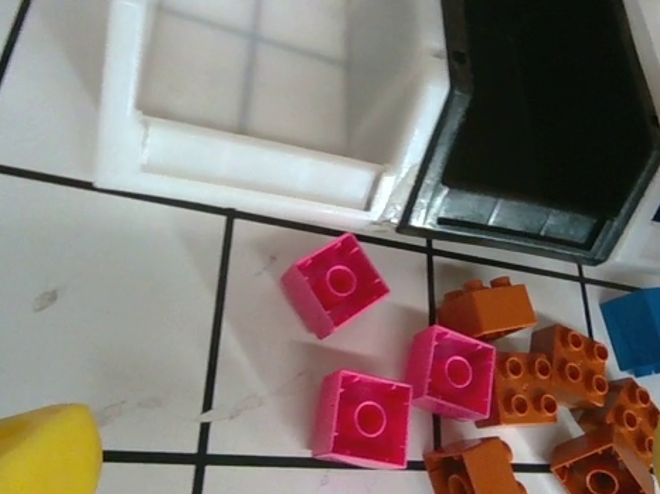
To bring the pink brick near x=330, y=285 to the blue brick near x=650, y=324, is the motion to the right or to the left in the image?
right
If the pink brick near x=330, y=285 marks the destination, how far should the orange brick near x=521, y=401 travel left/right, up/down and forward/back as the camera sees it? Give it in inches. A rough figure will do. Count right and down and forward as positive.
-3, -2, 0
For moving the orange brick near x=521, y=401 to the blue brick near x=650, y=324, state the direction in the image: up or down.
up
